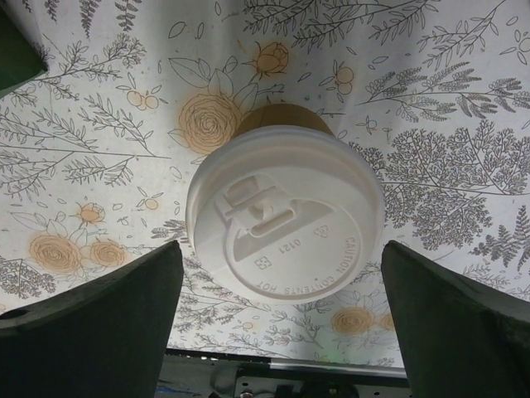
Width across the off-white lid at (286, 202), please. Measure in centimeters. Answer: 8.4 cm.
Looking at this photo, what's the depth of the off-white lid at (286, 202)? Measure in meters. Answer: 0.144 m.
